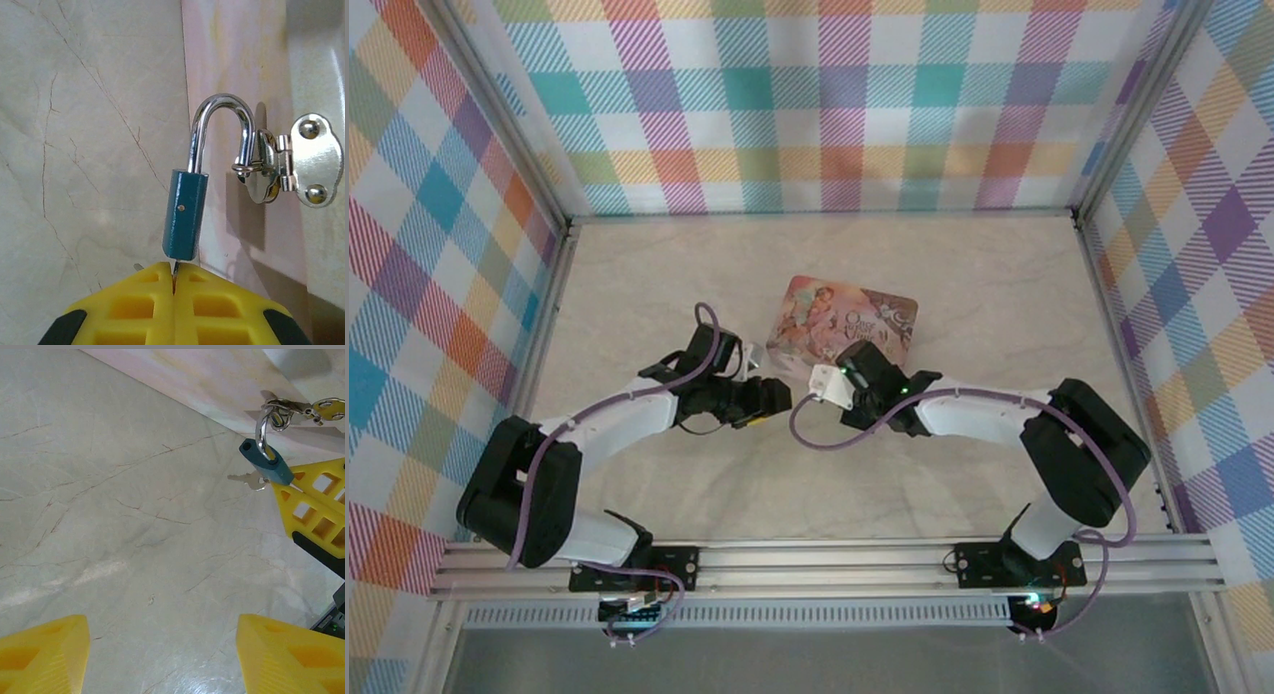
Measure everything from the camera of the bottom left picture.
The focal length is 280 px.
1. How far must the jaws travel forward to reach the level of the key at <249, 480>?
approximately 0.147 meters
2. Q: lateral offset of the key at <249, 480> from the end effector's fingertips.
right by 0.070 meters
